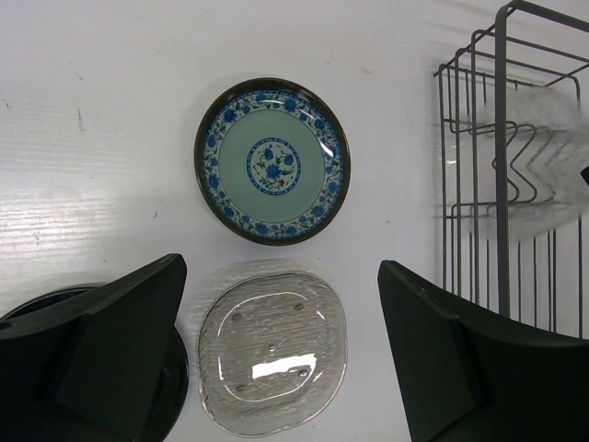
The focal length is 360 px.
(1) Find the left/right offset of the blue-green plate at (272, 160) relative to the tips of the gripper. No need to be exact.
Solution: 16 mm left
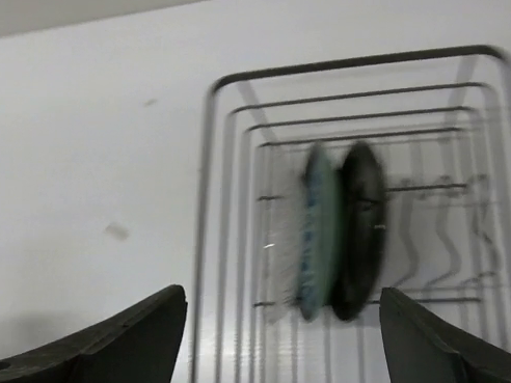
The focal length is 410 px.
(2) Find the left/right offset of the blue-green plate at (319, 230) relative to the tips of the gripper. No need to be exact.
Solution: 21 mm right
